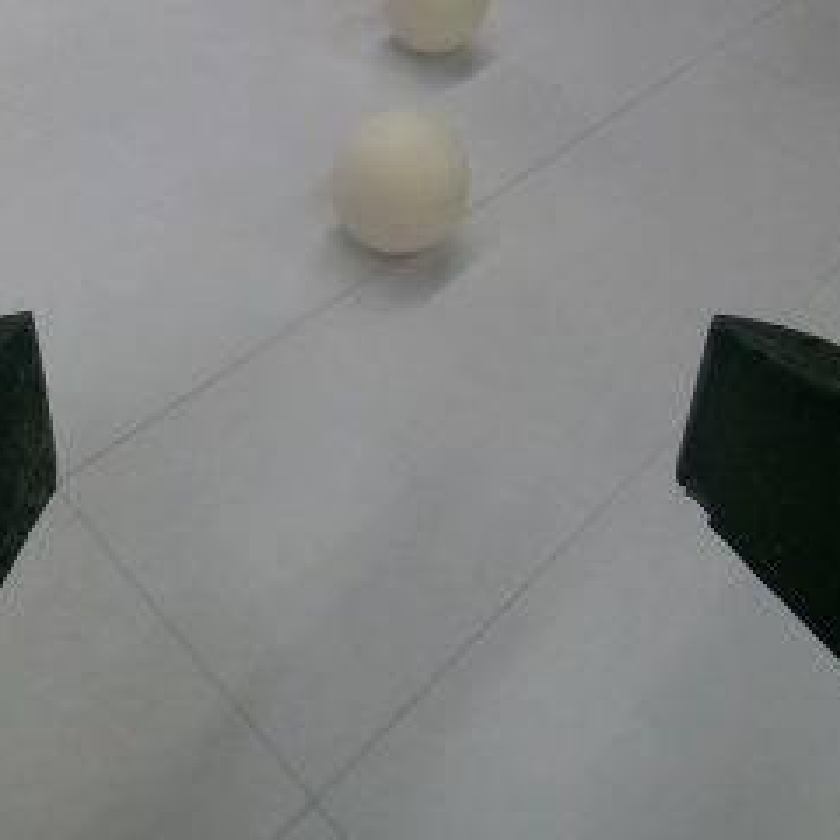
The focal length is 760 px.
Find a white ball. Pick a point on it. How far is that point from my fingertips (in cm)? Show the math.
Where the fingertips would meet: pixel (351, 387), depth ≈ 10.8 cm
White ball: pixel (397, 183), depth ≈ 20.3 cm
Forward = object depth - fingertip depth = 20.3 - 10.8 = 9.5 cm
Right of the fingertips ≈ 1.6 cm
Down from the fingertips ≈ -5.8 cm
Straight-line distance = √(forward² + right² + down²) = √(9.5² + 1.6² + (-5.8)²) = 11.2 cm
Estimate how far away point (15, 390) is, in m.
0.090
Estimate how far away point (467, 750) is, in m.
0.149
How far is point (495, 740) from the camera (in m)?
0.151
